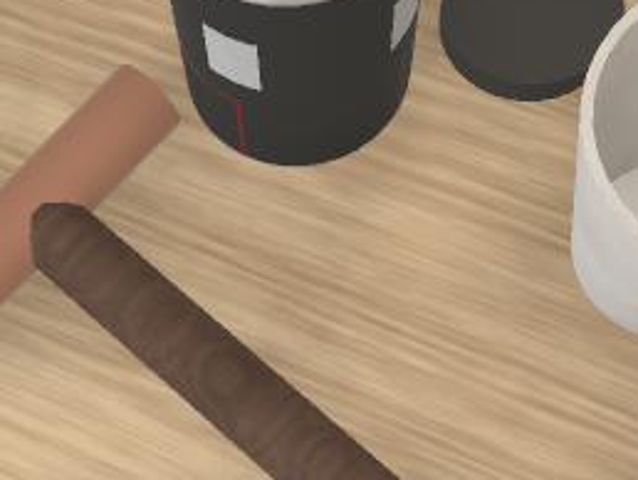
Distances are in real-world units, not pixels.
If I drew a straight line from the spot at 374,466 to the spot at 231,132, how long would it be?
116 millimetres
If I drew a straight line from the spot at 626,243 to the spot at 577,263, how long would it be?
71 millimetres
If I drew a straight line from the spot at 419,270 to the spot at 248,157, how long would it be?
66 millimetres
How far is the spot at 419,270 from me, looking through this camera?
438 millimetres
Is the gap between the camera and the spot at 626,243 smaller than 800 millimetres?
yes
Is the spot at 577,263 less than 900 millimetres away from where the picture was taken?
yes
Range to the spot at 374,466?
394 millimetres
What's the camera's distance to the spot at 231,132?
436 millimetres
